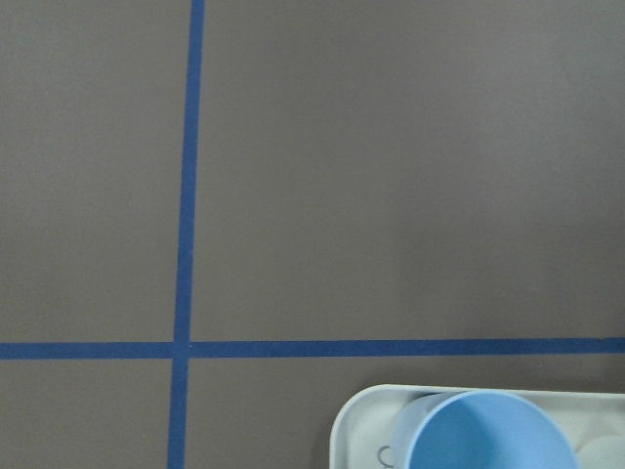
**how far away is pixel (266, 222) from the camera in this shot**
302 mm

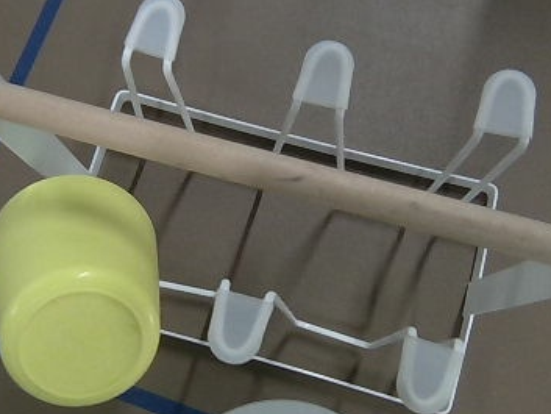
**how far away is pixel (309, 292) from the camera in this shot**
411 mm

